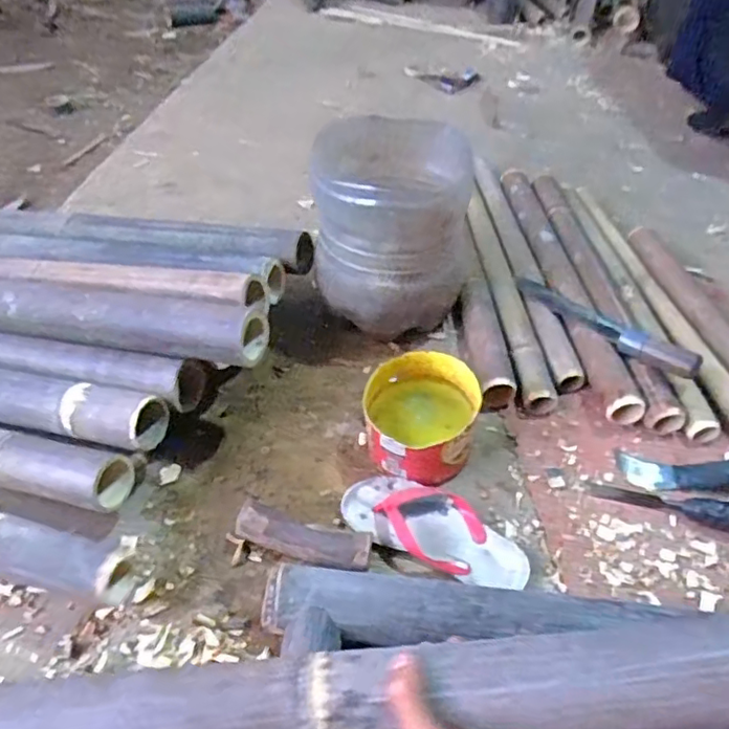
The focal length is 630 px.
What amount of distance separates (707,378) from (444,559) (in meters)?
0.445

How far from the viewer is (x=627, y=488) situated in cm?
79.3

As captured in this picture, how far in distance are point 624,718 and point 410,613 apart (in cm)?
29.0

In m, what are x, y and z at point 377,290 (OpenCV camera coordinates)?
(0.019, -0.106, 0.898)

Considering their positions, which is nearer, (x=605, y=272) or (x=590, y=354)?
(x=590, y=354)

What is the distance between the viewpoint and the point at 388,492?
2.612 ft

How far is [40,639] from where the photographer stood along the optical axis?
2.220 ft

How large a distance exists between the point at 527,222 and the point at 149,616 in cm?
85.7

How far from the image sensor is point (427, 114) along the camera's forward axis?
1584 millimetres

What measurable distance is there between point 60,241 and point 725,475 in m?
1.055

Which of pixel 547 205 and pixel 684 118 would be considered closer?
pixel 547 205

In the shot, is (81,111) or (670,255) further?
(81,111)

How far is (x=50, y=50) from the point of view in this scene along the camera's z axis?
2173mm

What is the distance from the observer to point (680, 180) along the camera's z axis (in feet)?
4.064

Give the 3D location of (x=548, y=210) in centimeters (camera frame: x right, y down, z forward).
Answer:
(33.7, -28.3, 114.8)

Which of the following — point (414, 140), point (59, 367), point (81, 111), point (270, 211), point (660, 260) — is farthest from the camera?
point (81, 111)

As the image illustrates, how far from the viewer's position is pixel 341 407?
0.903m

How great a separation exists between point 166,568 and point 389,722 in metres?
0.434

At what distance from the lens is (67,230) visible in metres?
1.072

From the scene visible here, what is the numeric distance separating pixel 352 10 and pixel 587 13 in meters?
0.706

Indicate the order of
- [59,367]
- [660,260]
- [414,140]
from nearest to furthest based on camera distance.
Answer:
[59,367], [414,140], [660,260]

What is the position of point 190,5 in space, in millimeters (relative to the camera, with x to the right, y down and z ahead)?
(-703, -1445, 2523)

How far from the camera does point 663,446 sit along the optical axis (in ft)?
2.714
